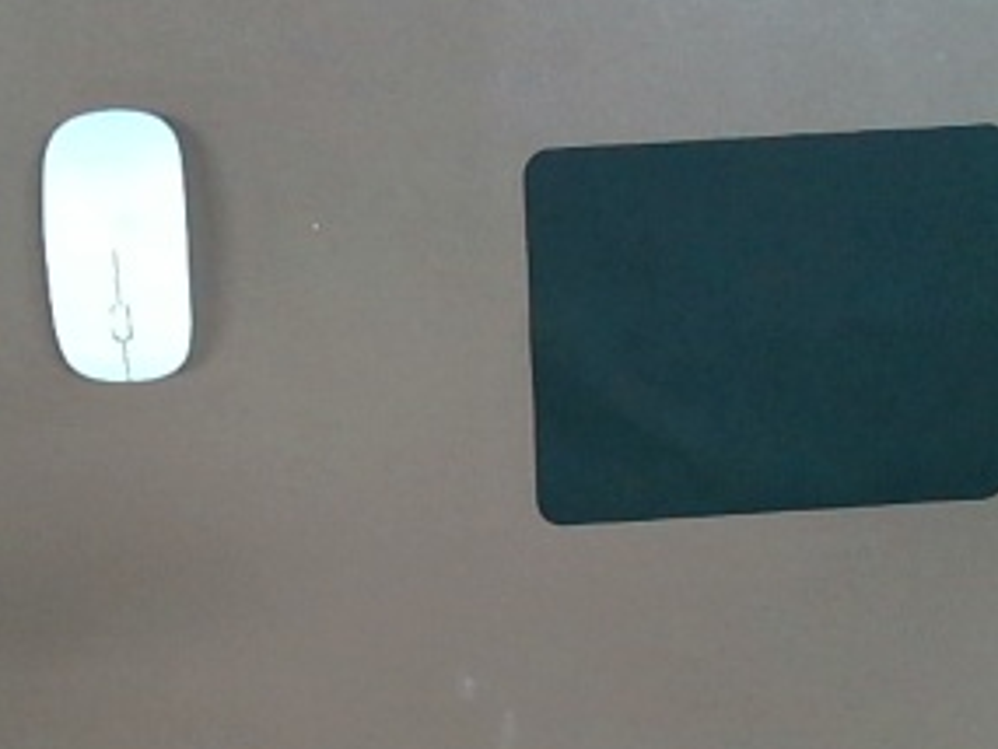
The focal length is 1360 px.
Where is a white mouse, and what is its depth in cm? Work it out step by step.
Pixel: (117, 253)
Opposite edges: (110, 109), (122, 379)
Apparent size = sqrt((122 - 110)**2 + (379 - 109)**2) = 270 px
True size ~ 11.2 cm
Distance from the camera = focal length * true size / apparent size = 1360 * 11.2 / 270 = 56.4 cm
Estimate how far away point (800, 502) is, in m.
0.589
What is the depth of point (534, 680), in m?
0.599
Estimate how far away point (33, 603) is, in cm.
59.1
